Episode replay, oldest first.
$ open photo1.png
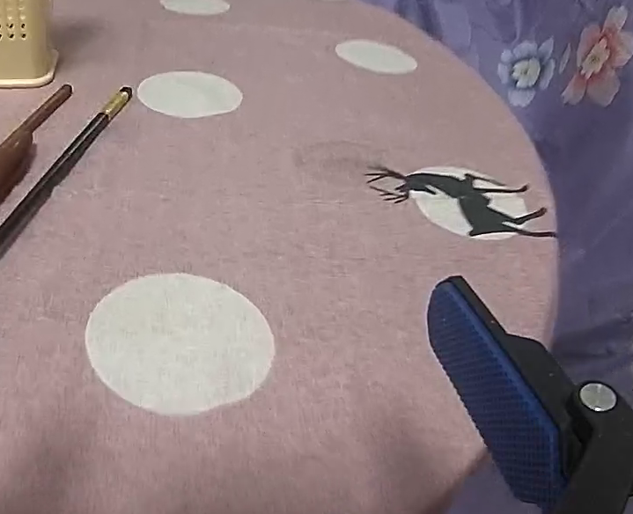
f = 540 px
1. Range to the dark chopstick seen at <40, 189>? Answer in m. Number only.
0.241
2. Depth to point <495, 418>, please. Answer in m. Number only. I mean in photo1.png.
0.094
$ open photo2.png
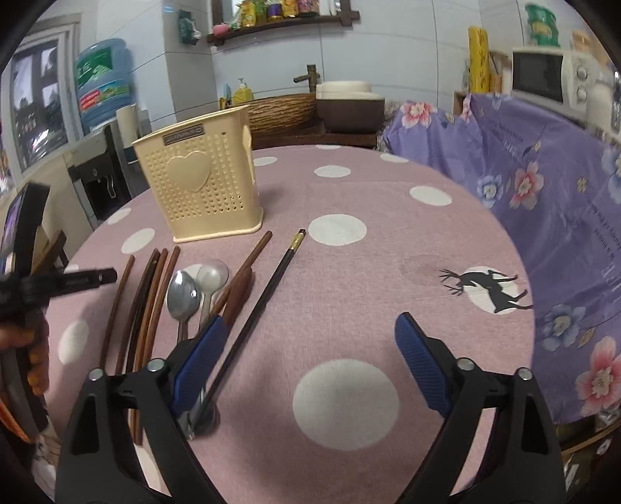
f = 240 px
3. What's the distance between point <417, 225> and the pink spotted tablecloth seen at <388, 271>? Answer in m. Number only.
0.101
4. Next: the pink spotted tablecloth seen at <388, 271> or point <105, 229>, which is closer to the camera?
pink spotted tablecloth seen at <388, 271>
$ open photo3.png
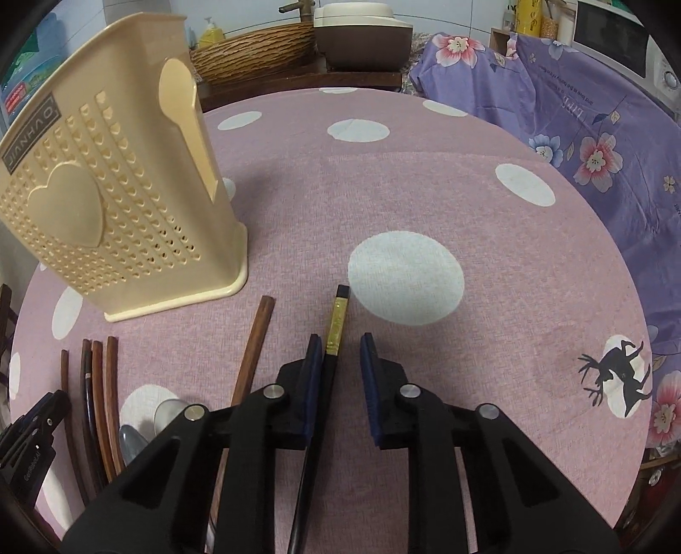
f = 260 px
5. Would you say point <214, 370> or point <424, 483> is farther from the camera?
point <214, 370>
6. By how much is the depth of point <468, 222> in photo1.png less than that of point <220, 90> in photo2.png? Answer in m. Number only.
0.752
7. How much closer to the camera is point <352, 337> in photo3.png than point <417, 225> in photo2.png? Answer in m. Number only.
0.154
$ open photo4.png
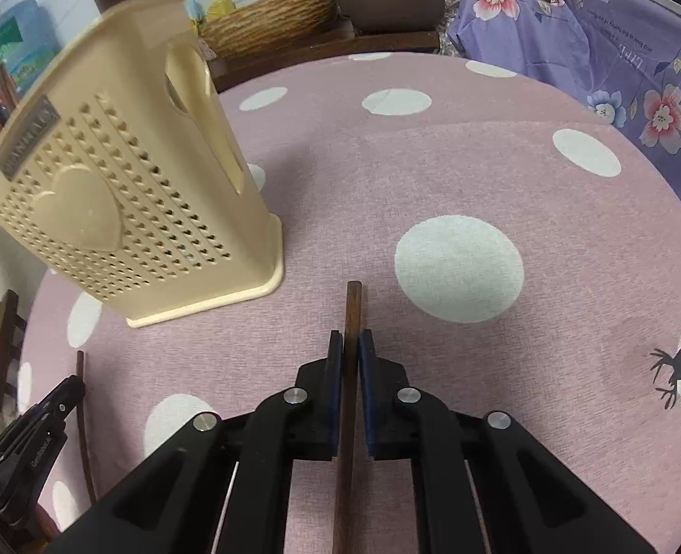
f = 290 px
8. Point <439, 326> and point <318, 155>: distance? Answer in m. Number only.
0.170
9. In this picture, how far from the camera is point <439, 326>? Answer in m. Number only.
0.134
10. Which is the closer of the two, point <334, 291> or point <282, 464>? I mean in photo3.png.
point <282, 464>
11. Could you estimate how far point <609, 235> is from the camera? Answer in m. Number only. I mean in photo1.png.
0.654
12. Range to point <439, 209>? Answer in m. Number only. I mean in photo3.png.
0.186
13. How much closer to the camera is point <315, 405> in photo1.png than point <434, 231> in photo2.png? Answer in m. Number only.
0.082
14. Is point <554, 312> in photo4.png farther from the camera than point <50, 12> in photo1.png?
no
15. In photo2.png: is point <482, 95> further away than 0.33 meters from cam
yes
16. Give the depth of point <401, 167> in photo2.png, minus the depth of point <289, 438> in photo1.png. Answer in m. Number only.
0.273
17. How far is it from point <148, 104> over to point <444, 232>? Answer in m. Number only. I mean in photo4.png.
0.157
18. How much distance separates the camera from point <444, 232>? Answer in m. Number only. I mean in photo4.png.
0.161
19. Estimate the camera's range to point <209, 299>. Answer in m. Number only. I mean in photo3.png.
0.150
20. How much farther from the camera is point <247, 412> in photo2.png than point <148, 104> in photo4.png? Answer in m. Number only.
0.069
